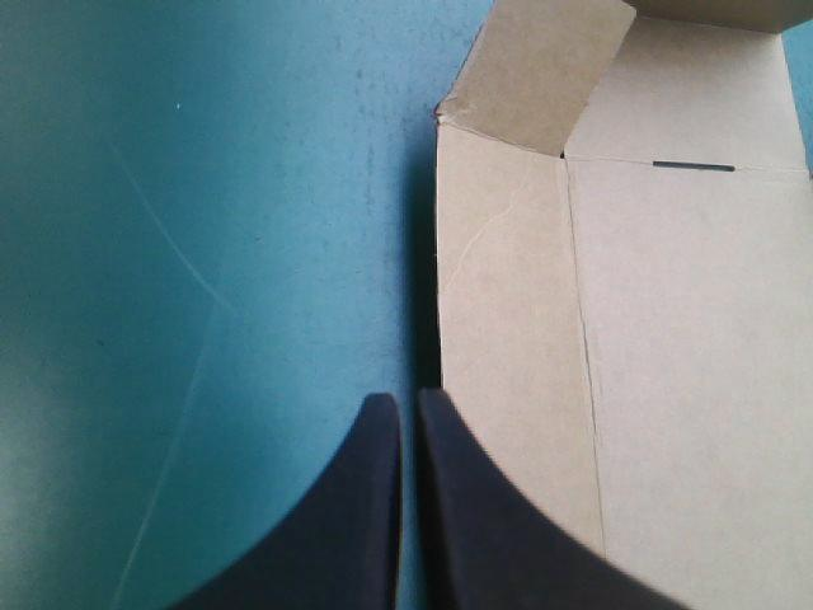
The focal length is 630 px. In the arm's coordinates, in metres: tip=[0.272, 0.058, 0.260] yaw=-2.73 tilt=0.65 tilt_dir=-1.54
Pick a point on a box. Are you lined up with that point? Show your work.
Box: at (662, 381)
Where the gripper would land if lowered straight down: (300, 431)
Gap right in the image ≈ 0.201 m
Gap up in the image ≈ 0.021 m
Image right, in the arm's axes = (cos(yaw), sin(yaw)) = (cos(-2.73), sin(-2.73)) = (-0.916, -0.400)
Image up, in the arm's axes = (-sin(yaw), cos(yaw)) = (0.400, -0.916)
Move = gap right × image right + gap up × image up = 0.201 × (-0.916, -0.400) + 0.021 × (0.400, -0.916) = (-0.176, -0.100) m
Goal = tip + move = (0.272, 0.058) + (-0.176, -0.100) = (0.096, -0.042) m
Distance to move = √((-0.176)² + (-0.100)²) = 0.202 m
Lined up (within 0.02 m)? 0.202 ≥ 0.02, so no
